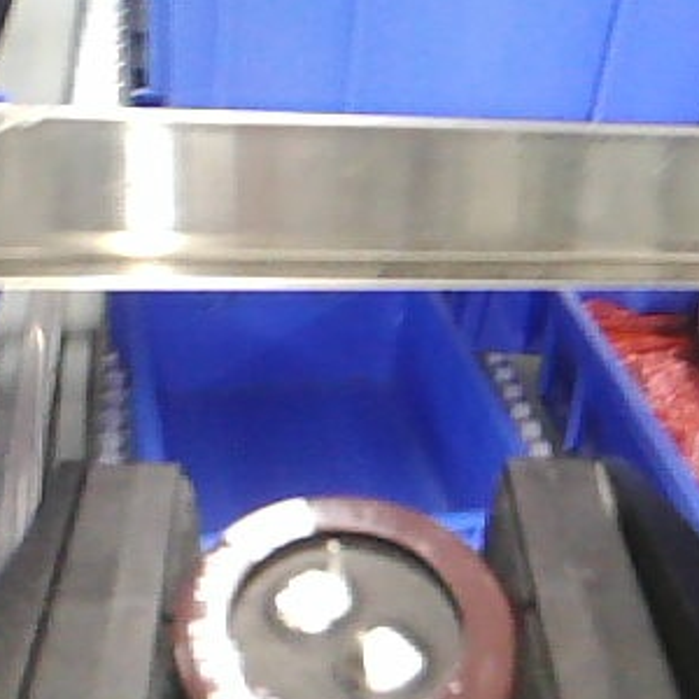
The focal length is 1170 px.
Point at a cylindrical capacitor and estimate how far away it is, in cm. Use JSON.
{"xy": [346, 646], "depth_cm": 8.7}
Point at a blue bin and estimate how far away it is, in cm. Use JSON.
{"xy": [297, 387], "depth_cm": 124.4}
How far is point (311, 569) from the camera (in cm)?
9.4
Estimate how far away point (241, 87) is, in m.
0.595
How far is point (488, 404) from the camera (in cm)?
109.7
